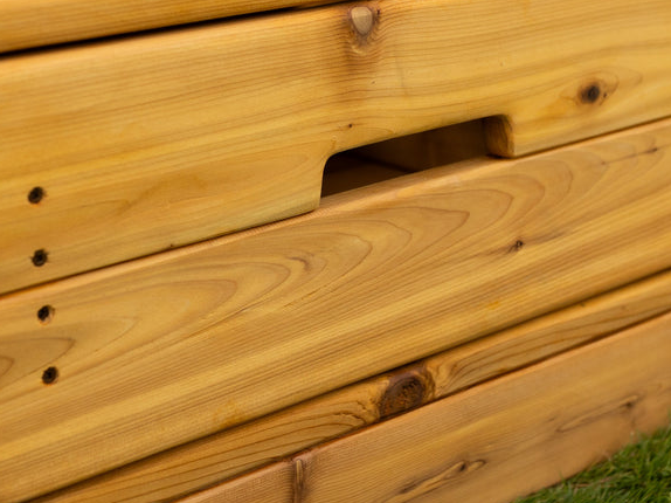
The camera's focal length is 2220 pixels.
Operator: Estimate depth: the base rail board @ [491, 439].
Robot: 1.7 m
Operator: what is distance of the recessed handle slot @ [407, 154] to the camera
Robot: 1.8 m
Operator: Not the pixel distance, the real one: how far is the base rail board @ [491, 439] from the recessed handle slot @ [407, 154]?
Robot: 0.2 m
